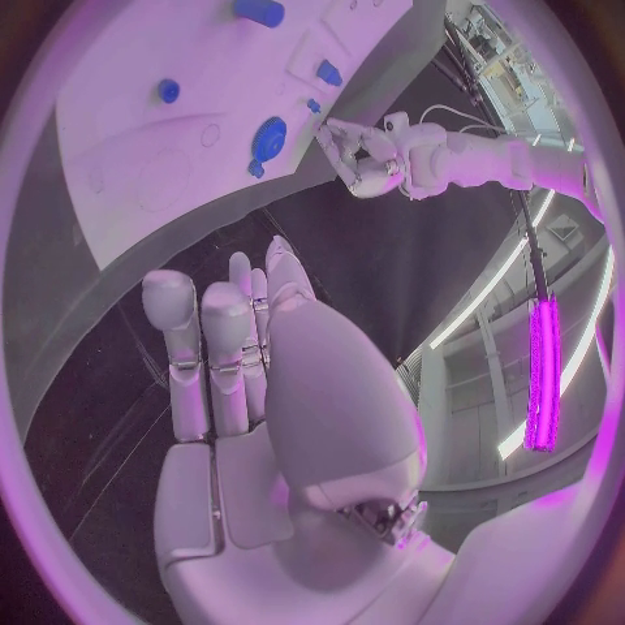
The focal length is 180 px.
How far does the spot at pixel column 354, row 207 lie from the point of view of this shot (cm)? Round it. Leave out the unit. 77
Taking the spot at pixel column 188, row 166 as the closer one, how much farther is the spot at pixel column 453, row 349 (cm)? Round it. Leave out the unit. 212
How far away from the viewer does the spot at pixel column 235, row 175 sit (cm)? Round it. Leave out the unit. 21
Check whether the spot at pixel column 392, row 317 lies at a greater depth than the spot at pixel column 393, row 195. Yep.
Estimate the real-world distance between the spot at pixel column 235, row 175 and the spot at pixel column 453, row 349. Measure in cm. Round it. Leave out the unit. 334
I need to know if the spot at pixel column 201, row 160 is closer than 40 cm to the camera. Yep.
